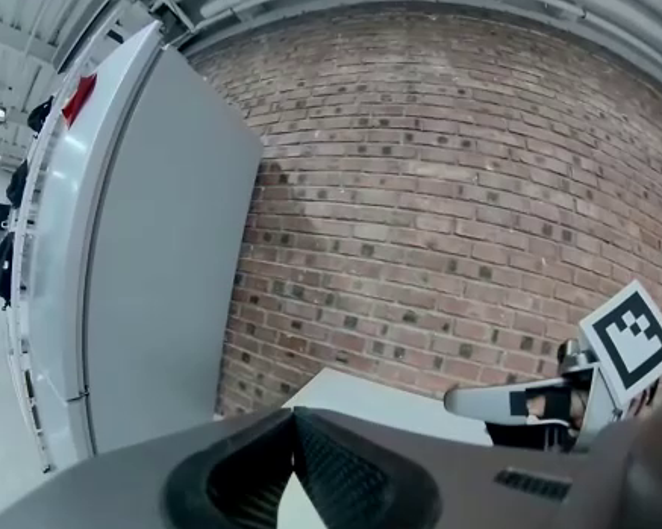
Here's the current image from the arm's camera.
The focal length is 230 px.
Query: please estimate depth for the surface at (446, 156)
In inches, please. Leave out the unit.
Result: 28.8
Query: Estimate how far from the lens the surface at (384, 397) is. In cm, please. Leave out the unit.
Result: 57.3
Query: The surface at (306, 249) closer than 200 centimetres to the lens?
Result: yes
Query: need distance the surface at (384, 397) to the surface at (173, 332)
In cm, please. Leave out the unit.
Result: 62.4
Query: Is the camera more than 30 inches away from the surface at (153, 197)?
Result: no
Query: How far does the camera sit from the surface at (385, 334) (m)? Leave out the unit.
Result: 0.698
